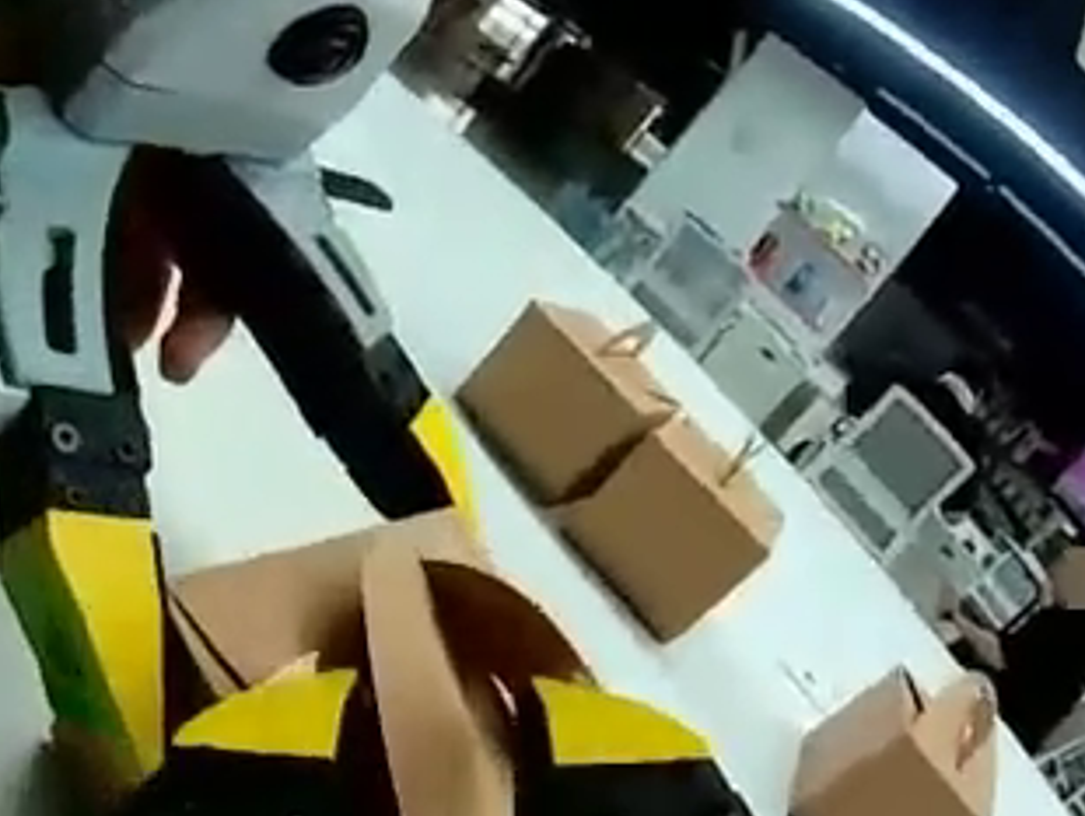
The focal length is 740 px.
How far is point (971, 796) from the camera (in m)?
0.26
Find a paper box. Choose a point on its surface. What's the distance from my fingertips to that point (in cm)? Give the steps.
Where the fingertips would meet: pixel (503, 636), depth ≈ 12.8 cm
Paper box: pixel (558, 397), depth ≈ 42.9 cm
Forward = object depth - fingertip depth = 42.9 - 12.8 = 30.1 cm
Right of the fingertips ≈ 5.7 cm
Down from the fingertips ≈ -1.8 cm
Straight-line distance = √(forward² + right² + down²) = √(30.1² + 5.7² + (-1.8)²) = 30.7 cm
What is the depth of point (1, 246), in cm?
13.5
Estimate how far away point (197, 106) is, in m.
0.17
